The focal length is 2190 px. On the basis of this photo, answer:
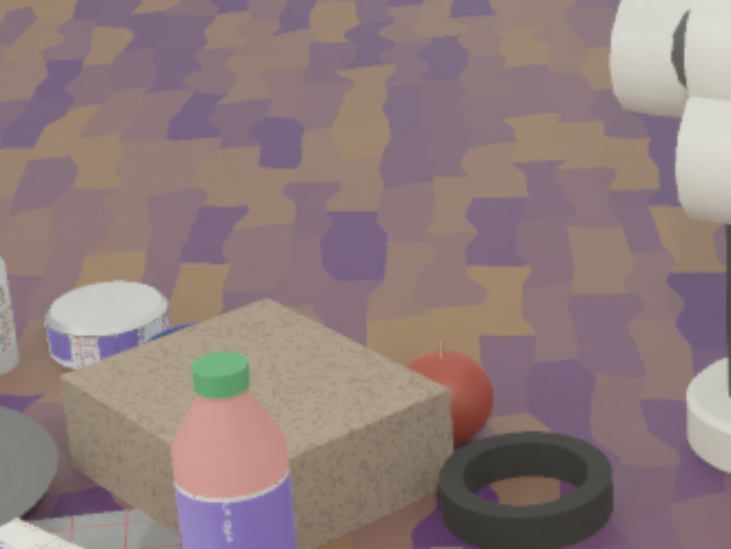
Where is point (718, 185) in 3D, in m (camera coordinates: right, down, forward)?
(0.207, -0.052, 1.275)

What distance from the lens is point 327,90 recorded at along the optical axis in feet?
6.713

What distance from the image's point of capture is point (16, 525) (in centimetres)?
128.9

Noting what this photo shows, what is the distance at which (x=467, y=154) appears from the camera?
73.56 inches

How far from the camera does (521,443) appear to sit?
1347 millimetres

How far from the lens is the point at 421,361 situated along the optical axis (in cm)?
138.8

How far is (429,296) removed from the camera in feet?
5.281

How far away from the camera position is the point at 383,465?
1313 millimetres

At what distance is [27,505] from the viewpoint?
133.7 centimetres
